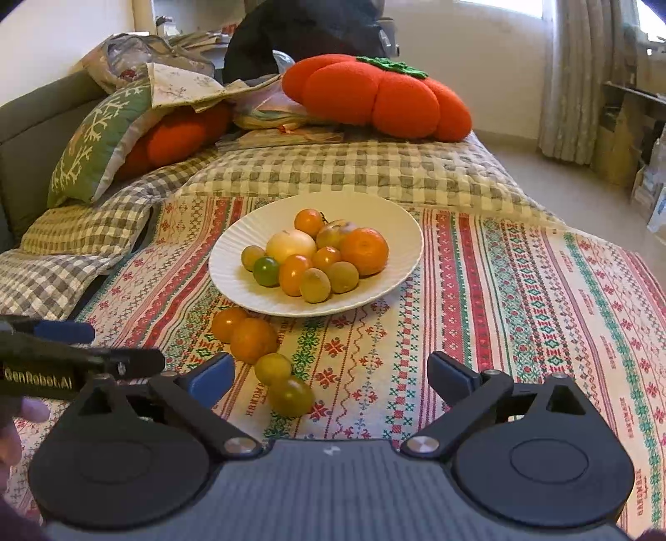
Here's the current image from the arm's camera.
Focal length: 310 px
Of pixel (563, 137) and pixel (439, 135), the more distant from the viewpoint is pixel (563, 137).
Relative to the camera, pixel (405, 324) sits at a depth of 258 millimetres.
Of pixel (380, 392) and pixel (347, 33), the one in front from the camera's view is pixel (380, 392).
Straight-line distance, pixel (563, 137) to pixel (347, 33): 1865 millimetres.
